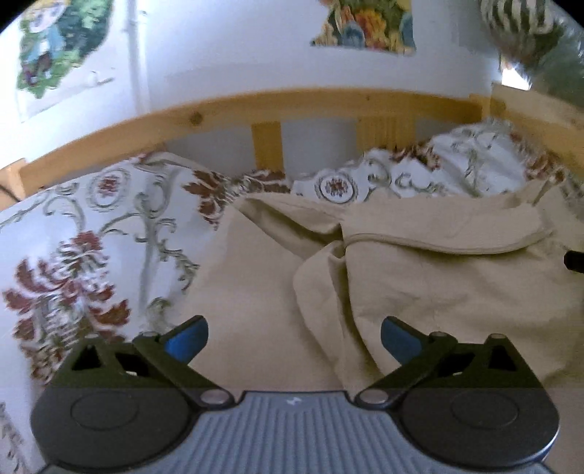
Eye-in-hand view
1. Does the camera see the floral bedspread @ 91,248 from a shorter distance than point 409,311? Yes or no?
no
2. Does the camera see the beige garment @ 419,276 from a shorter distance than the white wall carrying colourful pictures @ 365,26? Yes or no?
yes
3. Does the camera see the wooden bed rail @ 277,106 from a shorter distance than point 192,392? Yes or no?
no
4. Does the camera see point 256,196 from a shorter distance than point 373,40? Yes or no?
yes
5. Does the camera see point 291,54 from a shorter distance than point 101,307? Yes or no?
no
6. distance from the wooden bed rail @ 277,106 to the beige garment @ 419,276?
approx. 34.2 centimetres
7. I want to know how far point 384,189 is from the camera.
approx. 37.4 centimetres
